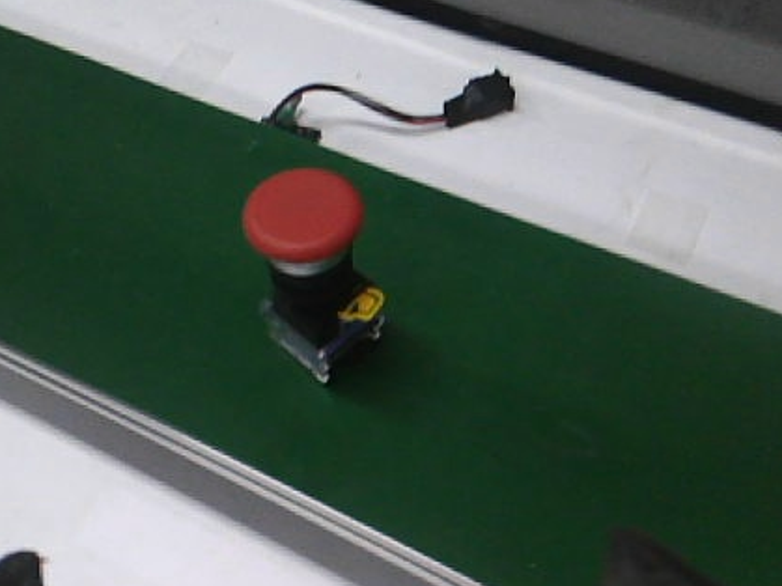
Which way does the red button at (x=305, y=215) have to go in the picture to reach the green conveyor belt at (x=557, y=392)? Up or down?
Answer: down
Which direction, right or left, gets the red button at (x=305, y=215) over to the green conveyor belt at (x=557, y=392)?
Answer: right
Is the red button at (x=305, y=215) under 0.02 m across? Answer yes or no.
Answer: no
